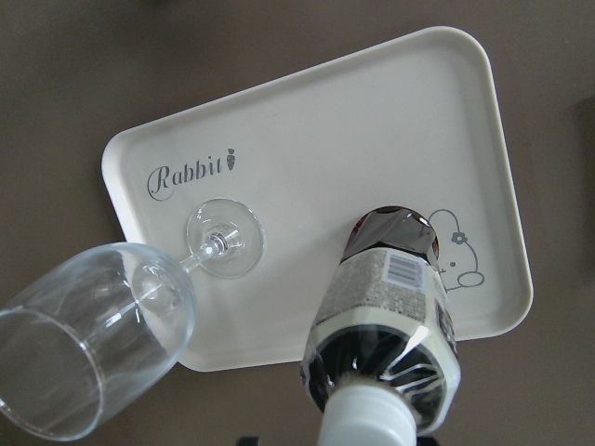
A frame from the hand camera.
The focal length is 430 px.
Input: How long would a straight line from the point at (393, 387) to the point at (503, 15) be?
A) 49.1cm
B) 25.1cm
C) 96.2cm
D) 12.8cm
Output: B) 25.1cm
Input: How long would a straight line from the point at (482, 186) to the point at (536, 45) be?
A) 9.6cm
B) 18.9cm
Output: A) 9.6cm
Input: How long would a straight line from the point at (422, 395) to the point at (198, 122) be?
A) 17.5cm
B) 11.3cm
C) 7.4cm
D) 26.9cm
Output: D) 26.9cm
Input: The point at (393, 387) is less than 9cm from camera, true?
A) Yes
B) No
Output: B) No
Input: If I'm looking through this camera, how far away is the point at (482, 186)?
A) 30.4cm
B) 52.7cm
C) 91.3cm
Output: A) 30.4cm
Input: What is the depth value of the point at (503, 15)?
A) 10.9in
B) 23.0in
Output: A) 10.9in
